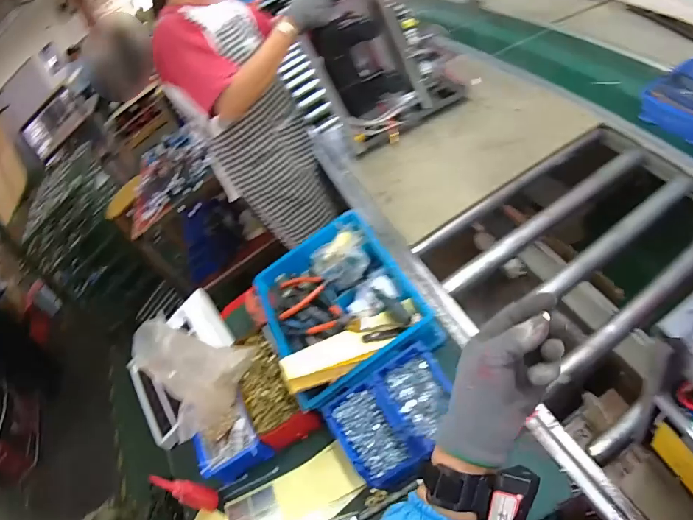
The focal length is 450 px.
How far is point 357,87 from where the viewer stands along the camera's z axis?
4.159ft

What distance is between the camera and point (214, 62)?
949 millimetres

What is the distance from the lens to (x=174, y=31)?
0.93m

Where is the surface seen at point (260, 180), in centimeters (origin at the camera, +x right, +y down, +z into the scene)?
(-26.2, -22.8, 130.7)

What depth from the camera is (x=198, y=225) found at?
2.09 metres

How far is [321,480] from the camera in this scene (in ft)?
2.37

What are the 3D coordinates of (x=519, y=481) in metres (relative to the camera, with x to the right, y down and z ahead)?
(0.128, 0.181, 0.314)

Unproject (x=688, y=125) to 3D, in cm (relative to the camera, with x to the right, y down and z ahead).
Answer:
(79.3, -33.6, 81.9)

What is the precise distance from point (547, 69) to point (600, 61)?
18.3cm

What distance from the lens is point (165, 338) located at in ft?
2.31

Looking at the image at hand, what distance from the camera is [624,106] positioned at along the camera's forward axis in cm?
102.4

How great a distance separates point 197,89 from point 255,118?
244 mm

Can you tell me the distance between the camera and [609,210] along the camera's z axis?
1.72 meters

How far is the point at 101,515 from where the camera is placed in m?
1.05

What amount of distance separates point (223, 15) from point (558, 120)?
3.227 feet
